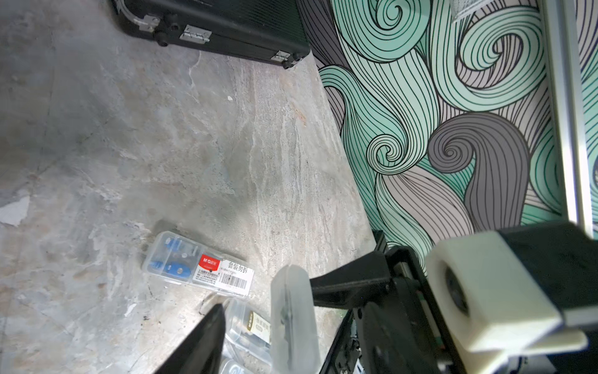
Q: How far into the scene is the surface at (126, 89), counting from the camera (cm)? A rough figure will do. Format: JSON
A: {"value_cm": 23}
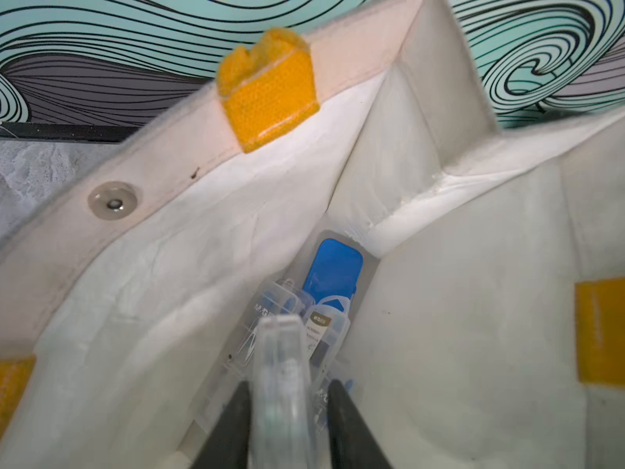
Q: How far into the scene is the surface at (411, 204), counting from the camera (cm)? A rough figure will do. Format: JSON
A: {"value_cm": 16}
